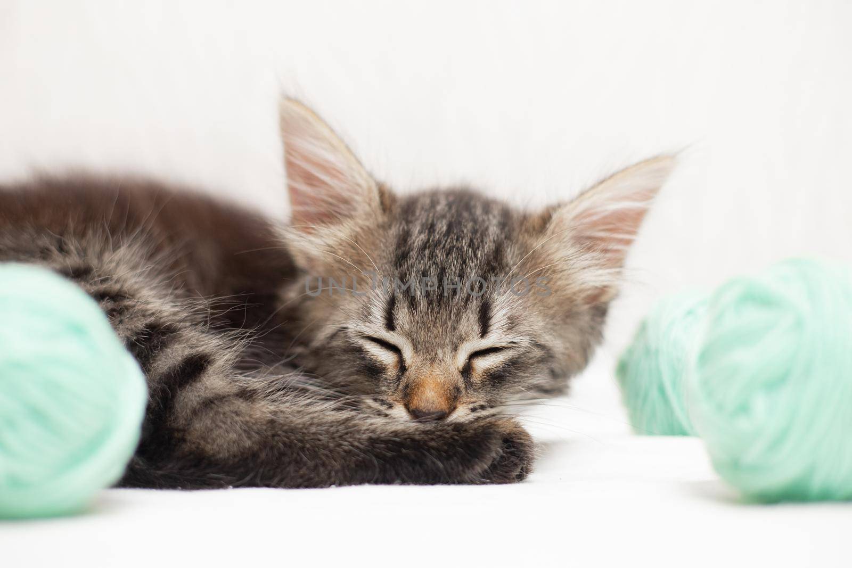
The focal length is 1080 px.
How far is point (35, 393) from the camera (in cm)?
21.7
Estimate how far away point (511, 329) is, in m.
0.306
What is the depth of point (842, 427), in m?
0.222
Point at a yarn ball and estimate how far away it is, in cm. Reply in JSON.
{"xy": [661, 366], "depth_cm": 31.6}
